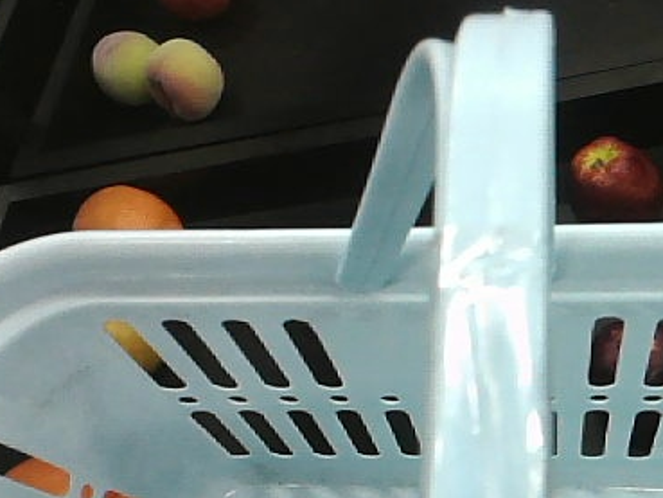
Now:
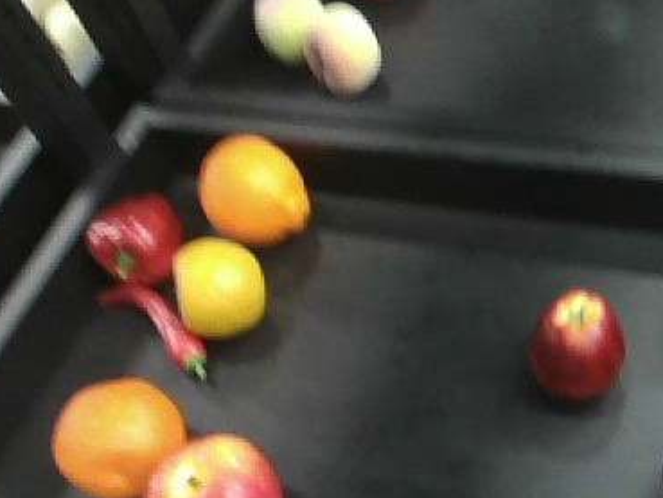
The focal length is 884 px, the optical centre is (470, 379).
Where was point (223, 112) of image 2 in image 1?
[80, 169]
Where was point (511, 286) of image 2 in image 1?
hidden
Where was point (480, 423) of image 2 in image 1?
hidden
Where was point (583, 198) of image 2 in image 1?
hidden
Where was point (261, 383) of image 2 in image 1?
hidden
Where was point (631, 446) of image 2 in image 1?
hidden
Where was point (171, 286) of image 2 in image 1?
hidden
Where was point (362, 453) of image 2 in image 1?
hidden
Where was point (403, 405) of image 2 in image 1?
hidden
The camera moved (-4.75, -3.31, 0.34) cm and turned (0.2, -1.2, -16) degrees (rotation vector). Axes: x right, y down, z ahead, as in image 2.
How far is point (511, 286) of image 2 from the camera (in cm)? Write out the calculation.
In image 1: hidden, so can't triangulate
Estimated depth: about 79.0 cm
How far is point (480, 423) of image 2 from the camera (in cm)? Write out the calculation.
In image 1: hidden, so can't triangulate
Estimated depth: about 71.9 cm
